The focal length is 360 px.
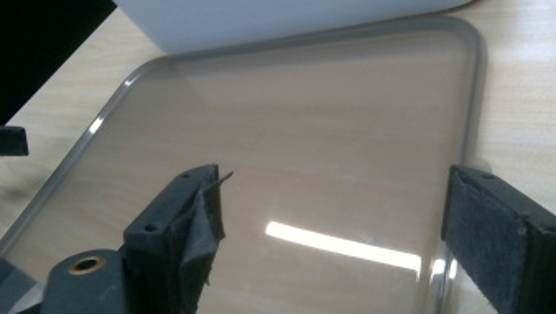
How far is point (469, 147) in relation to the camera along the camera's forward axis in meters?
0.16

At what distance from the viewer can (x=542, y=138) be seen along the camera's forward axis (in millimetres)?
144

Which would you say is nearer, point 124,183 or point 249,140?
point 249,140

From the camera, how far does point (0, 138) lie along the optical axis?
0.30 meters

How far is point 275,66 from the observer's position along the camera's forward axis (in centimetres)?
26.2

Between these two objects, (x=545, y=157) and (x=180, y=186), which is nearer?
(x=180, y=186)

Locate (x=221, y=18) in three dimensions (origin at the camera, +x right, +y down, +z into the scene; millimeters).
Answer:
(-44, -109, 288)

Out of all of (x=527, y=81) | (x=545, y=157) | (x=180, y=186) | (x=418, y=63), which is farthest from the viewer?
(x=418, y=63)

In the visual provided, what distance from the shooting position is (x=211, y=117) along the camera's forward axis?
26.3 cm

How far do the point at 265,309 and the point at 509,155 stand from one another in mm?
127

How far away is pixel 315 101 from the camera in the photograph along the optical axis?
222 mm

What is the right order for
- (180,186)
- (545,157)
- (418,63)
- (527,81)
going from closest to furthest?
(180,186) < (545,157) < (527,81) < (418,63)

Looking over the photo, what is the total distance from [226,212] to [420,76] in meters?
0.13

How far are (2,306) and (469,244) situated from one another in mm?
295

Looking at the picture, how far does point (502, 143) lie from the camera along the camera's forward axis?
0.15 m

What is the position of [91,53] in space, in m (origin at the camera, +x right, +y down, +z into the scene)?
(-0.229, -0.128, 0.456)

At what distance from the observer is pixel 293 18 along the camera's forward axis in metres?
0.26

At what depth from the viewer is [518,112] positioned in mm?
156

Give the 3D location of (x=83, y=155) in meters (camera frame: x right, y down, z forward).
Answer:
(-0.167, -0.001, 0.317)

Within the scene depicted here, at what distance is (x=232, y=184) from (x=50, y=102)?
325 millimetres

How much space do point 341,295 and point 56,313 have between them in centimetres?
11.5

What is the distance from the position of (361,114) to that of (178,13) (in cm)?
18.4

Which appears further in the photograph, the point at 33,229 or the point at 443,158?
the point at 33,229
